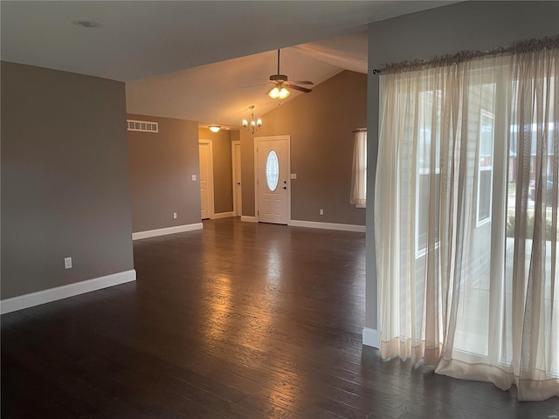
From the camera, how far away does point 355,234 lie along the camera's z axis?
780 centimetres

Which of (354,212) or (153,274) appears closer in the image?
(153,274)

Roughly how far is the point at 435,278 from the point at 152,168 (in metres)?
6.50

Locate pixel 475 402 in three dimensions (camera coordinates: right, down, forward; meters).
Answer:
(1.15, 1.13, 2.20)

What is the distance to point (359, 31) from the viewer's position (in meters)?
3.01

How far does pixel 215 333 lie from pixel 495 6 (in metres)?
3.08

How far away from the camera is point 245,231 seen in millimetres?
8383

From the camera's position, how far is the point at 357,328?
3.27 m

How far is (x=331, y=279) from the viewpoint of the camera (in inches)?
184

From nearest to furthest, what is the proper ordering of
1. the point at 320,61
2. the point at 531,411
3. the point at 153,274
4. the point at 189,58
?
the point at 531,411 < the point at 189,58 < the point at 153,274 < the point at 320,61

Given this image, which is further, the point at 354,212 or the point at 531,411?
the point at 354,212

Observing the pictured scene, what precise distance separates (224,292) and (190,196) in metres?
4.77

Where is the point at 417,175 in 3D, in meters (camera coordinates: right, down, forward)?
(0.96, -0.24, 2.61)

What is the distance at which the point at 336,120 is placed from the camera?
823cm

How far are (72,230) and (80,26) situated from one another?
2.29 m

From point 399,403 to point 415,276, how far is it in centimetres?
84

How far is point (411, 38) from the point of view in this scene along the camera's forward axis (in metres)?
2.62

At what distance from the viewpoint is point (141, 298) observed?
4.11 meters

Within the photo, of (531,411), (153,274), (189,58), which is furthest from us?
(153,274)

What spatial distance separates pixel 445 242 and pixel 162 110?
640 cm

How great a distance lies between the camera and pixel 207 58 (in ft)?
12.0

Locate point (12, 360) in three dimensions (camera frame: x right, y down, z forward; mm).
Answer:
(-1966, 1110, 2775)
